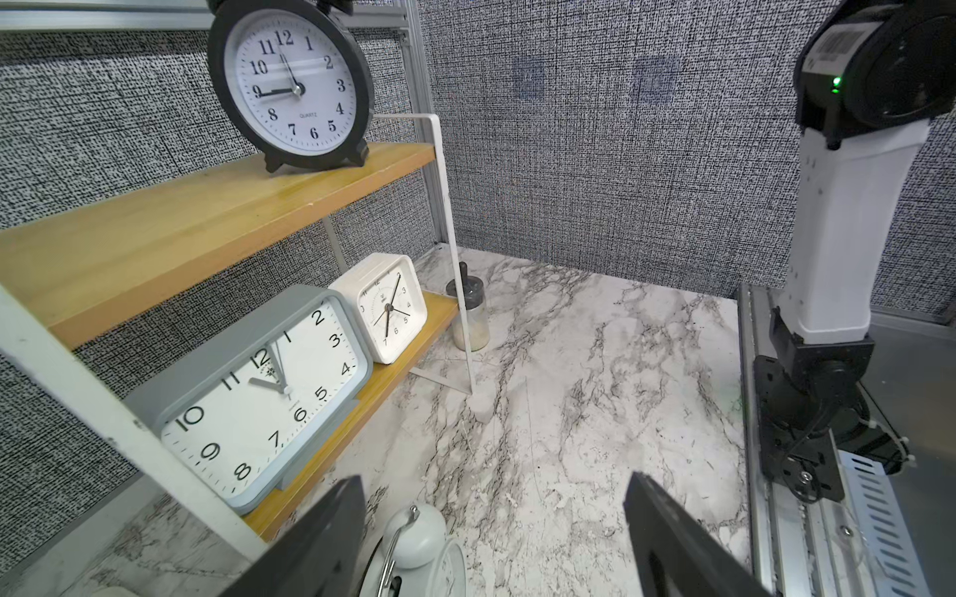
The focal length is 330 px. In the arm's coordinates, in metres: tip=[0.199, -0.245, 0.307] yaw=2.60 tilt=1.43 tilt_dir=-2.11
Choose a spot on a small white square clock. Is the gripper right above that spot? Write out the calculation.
Small white square clock: at (380, 289)
Spot straight below the gripper: below the image
Error right in the image ≈ -0.110 m
Error up in the image ≈ 0.226 m
Image right, in the arm's axes = (cos(yaw), sin(yaw)) = (cos(2.60), sin(2.60)) = (-0.857, 0.516)
Image up, in the arm's axes = (-sin(yaw), cos(yaw)) = (-0.516, -0.857)
Move = error right × image right + error up × image up = -0.110 × (-0.857, 0.516) + 0.226 × (-0.516, -0.857) = (-0.022, -0.250) m
New position = tip + move = (0.199, -0.245) + (-0.022, -0.250) = (0.177, -0.495) m
Length of the move = √((-0.022)² + (-0.250)²) = 0.251 m
Lined up (within 0.02 m)? 0.251 ≥ 0.02, so no
